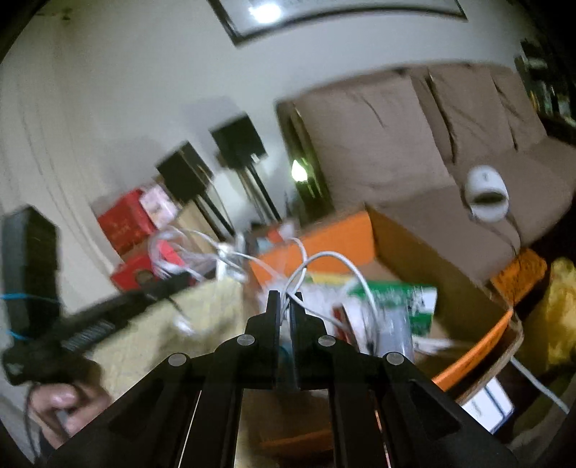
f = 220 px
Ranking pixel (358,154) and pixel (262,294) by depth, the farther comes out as pixel (358,154).
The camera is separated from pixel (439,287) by 225 mm.
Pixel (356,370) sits 61 mm from the camera.
